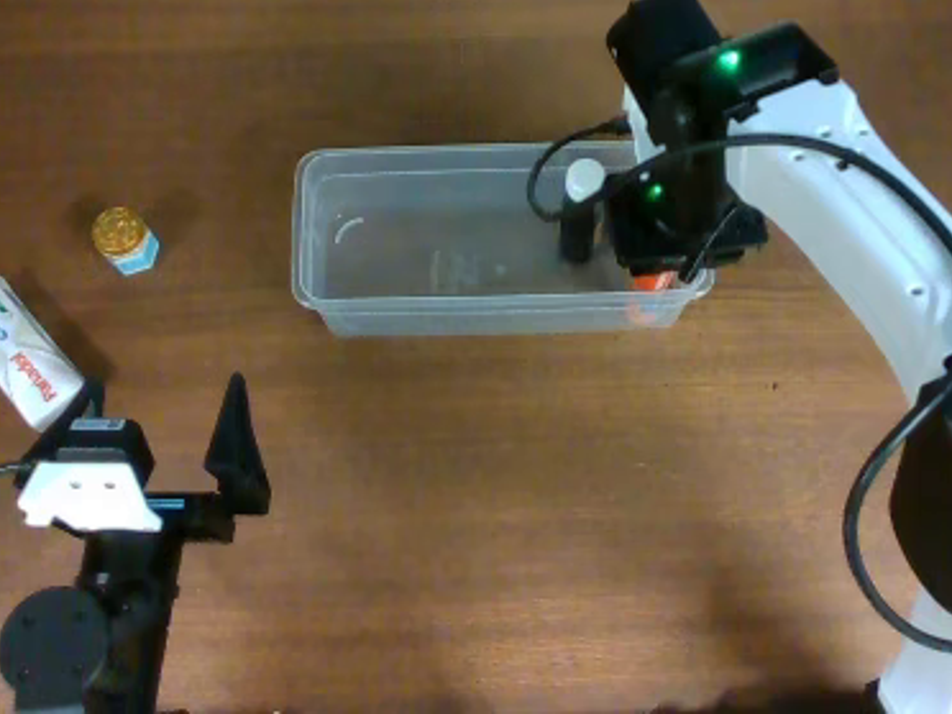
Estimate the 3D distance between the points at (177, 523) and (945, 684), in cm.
43.8
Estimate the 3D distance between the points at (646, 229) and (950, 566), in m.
0.321
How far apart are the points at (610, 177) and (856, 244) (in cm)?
26.9
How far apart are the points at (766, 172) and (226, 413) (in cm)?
36.2
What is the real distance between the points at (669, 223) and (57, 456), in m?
0.410
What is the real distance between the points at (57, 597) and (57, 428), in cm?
15.5
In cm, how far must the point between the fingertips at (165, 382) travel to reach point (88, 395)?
5.0
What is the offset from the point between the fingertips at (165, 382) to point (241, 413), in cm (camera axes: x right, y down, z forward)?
5.3, 1.8, -1.4
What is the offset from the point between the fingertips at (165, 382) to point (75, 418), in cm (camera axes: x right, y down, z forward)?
-5.2, 2.1, -1.9
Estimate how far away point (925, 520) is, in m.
0.509
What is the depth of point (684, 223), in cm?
73.4
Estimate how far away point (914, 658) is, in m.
0.634
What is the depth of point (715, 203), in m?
0.700
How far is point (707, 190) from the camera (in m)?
0.687
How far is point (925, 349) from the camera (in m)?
0.489
